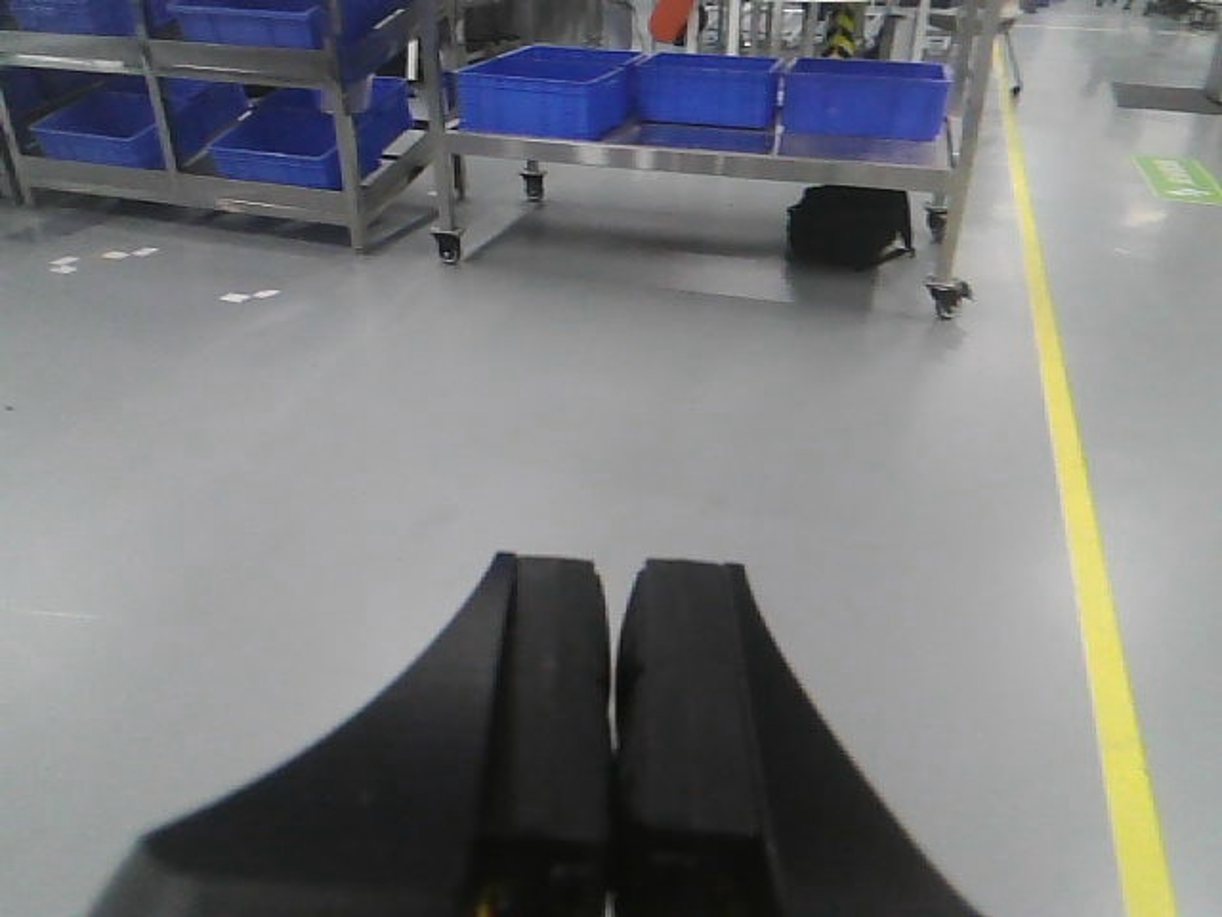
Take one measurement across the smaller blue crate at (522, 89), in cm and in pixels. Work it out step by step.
Actual size ≈ 50.6 cm
Endpoints: (458, 85), (631, 97)
Apparent size = √((631 − 458)² + (97 − 85)²) = 173 px
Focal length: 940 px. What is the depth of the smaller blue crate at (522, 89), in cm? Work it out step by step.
Distance from the camera = focal length × actual size / apparent size = 940 × 50.6 / 173 = 274.9 cm
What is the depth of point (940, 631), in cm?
144.0
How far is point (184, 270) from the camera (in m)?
2.724
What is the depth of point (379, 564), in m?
1.578
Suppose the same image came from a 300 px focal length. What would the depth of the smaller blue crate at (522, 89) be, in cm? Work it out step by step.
Distance from the camera = focal length × actual size / apparent size = 300 × 50.6 / 173 = 87.7 cm
